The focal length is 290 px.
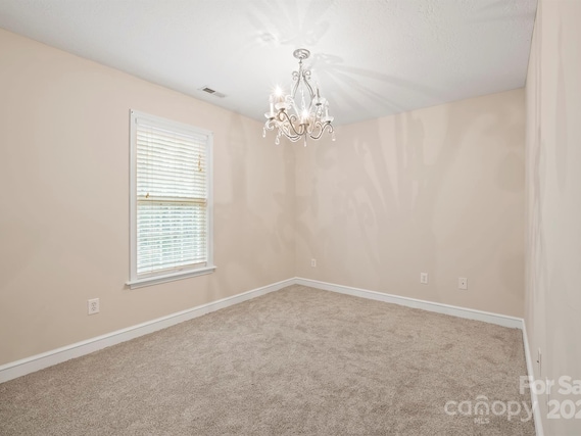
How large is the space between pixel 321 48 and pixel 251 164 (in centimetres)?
202

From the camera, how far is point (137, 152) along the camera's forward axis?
2919mm

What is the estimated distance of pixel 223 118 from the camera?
370 cm

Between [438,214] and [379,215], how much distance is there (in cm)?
73

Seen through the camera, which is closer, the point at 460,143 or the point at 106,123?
the point at 106,123

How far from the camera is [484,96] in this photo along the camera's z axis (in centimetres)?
310

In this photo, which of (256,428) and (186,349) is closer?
(256,428)

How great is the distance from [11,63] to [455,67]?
3508 mm

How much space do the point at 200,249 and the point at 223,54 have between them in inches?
82.5

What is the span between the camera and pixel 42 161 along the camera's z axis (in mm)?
2333

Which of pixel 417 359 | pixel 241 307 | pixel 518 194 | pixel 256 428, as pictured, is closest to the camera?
pixel 256 428

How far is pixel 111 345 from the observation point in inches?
106

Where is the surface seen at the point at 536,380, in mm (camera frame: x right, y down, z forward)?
(1457, 960, 1699)

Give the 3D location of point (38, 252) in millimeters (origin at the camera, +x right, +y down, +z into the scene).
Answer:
(-1940, 268, 2320)

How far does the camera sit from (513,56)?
2344 mm

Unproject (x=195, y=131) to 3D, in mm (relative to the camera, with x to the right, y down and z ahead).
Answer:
(-1079, -991, 3388)

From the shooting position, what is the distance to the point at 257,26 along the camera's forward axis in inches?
81.1

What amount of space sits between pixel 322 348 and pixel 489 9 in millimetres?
2755

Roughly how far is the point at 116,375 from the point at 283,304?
197 cm

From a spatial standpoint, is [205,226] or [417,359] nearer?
[417,359]

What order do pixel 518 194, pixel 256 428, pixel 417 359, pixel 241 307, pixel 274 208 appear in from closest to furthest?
pixel 256 428
pixel 417 359
pixel 518 194
pixel 241 307
pixel 274 208

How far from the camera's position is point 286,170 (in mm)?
4601

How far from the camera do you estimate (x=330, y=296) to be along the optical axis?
4.10 metres
